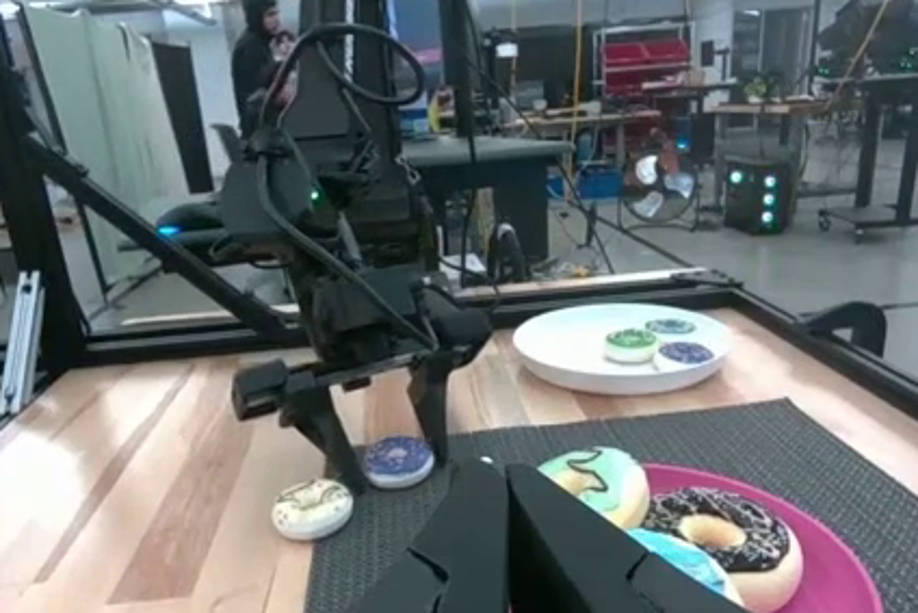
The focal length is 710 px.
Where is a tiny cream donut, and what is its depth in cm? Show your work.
Pixel: (310, 514)
Edge pixels: (272, 521), (352, 500)
Size in the image = √((352 - 272)² + (521 - 500)²) = 83 px
Physical size ≈ 4.9 cm
Depth = focal length × physical size / size in the image = 710 × 4.9 / 83 = 41.9 cm
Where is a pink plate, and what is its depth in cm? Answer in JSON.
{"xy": [834, 605], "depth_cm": 31.0}
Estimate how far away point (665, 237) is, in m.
3.89
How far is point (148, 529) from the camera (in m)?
0.44
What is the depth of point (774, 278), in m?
3.25
